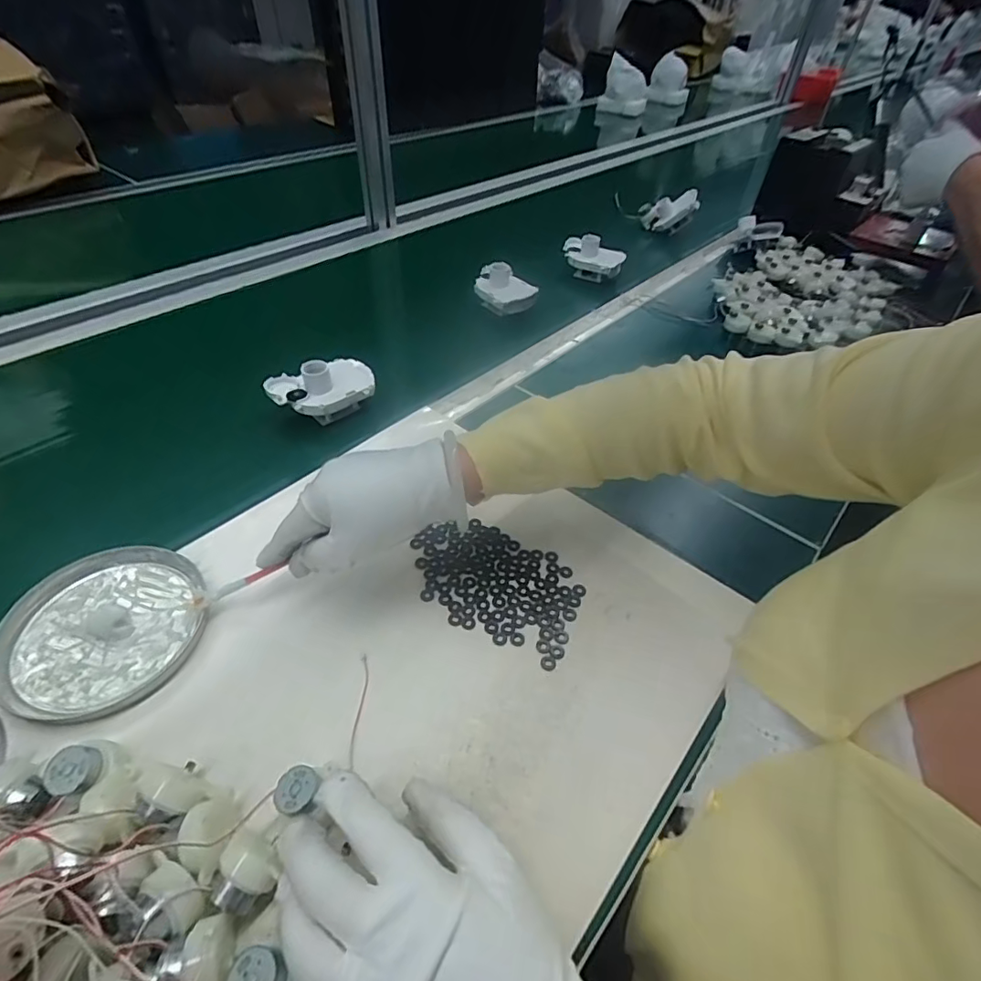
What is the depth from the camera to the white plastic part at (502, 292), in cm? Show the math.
Edges: (481, 269), (529, 308)
Real size across the line of sight ~ 8.7 cm
Apparent size = sqrt((529 - 481)**2 + (308 - 269)**2) = 62 px
Focal length ~ 520 px
Depth = focal length * real size / apparent size = 520 * 8.7 / 62 = 73.0 cm
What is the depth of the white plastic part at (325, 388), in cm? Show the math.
Edges: (278, 406), (370, 368)
Real size across the line of sight ~ 10.4 cm
Apparent size = sqrt((370 - 278)**2 + (406 - 368)**2) = 100 px
Depth = focal length * real size / apparent size = 520 * 10.4 / 100 = 54.1 cm
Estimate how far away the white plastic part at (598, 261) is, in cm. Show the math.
Edges: (563, 254), (626, 254)
Real size across the line of sight ~ 10.2 cm
Apparent size = 626 - 563 = 63 px
Depth = focal length * real size / apparent size = 520 * 10.2 / 63 = 84.2 cm
